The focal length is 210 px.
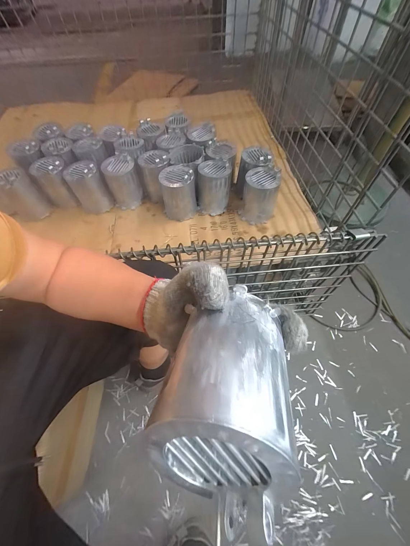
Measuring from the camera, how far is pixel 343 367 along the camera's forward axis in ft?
2.439

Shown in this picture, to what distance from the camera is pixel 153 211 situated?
24.52 inches

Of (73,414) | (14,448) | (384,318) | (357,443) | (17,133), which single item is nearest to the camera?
(14,448)

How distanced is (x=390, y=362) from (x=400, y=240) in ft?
1.669

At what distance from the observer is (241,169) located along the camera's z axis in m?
0.591

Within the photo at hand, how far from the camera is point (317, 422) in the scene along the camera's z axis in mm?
673

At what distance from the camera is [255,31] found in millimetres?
776

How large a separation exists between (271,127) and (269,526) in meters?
1.008

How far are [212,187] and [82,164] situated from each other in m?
0.347

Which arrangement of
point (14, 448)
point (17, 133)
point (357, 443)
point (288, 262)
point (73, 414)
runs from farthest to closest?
point (17, 133) > point (357, 443) > point (73, 414) > point (288, 262) > point (14, 448)

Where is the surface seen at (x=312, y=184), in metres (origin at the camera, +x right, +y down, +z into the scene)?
(0.309, -0.255, 0.618)

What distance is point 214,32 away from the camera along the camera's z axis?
0.806 meters

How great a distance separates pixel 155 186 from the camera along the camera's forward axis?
1.979ft

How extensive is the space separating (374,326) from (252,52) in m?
1.197

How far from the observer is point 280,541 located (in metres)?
0.548

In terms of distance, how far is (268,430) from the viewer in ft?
0.334

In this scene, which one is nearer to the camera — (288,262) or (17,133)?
(288,262)

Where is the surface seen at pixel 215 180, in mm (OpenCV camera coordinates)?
(27, -229, 533)

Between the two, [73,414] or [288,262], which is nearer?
[288,262]

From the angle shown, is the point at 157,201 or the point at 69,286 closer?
the point at 69,286

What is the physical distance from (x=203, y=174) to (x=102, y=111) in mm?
839

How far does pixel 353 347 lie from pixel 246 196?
2.198 feet

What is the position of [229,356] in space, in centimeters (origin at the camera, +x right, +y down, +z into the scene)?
(1.5, 5.1, 13.1)
